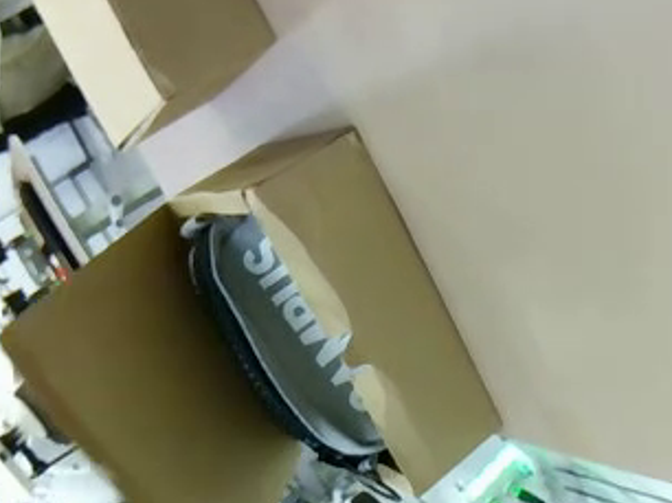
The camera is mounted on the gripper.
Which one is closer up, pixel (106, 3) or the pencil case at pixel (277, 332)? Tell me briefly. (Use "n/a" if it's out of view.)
Of pixel (106, 3) and the pencil case at pixel (277, 332), nearest the camera position is pixel (106, 3).
